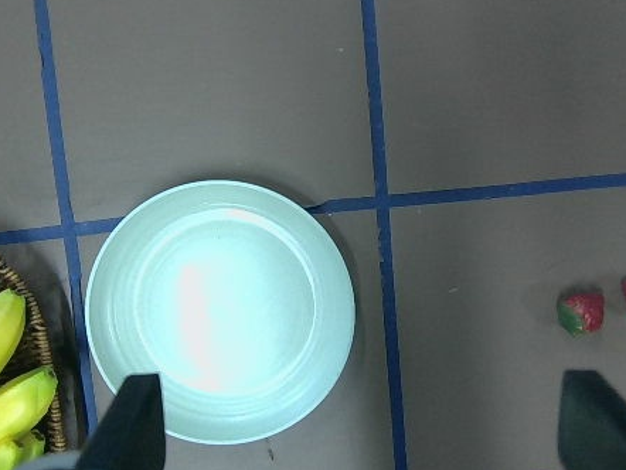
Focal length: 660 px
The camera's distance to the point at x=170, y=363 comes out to 0.507 metres.
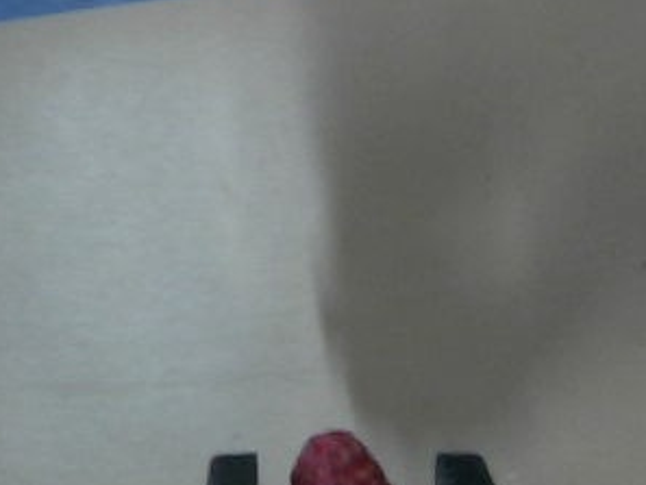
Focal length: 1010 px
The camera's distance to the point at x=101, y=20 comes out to 0.161 metres.
